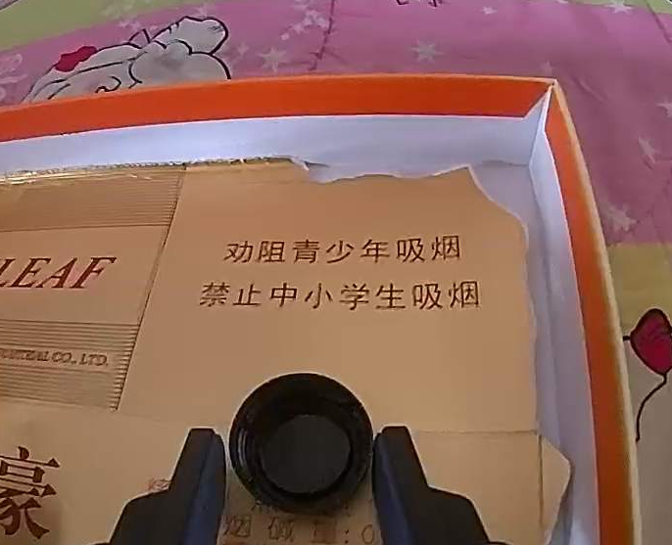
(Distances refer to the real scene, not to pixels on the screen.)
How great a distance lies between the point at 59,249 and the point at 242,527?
0.105 metres

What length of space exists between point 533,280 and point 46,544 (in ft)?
0.458

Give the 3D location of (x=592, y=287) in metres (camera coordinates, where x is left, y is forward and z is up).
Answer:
(-0.056, 0.123, -0.003)

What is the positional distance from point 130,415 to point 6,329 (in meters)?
0.053

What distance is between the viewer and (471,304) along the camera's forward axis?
0.150 metres

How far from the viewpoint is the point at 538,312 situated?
14.6cm

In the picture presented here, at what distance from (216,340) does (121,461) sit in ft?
0.128

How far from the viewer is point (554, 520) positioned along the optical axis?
0.389 ft

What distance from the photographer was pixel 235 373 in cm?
14.5

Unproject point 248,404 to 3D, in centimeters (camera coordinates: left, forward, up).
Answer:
(1.9, 12.5, -2.8)

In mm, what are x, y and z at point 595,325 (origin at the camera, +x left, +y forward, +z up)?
(-55, 120, -11)

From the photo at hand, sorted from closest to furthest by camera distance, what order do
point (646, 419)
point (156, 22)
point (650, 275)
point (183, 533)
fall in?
point (183, 533) → point (646, 419) → point (650, 275) → point (156, 22)

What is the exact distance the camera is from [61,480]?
13.1 centimetres

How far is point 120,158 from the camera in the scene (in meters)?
0.186

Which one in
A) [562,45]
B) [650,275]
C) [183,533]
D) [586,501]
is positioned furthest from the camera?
[562,45]

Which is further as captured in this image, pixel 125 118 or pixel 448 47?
pixel 448 47

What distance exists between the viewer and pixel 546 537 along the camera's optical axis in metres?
0.117

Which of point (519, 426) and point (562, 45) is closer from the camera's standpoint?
point (519, 426)

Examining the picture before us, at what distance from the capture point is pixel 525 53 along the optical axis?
21.2 cm

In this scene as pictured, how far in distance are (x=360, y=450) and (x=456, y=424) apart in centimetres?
2.6

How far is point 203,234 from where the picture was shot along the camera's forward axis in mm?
171

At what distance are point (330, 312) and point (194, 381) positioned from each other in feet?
0.126

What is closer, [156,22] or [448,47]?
[448,47]
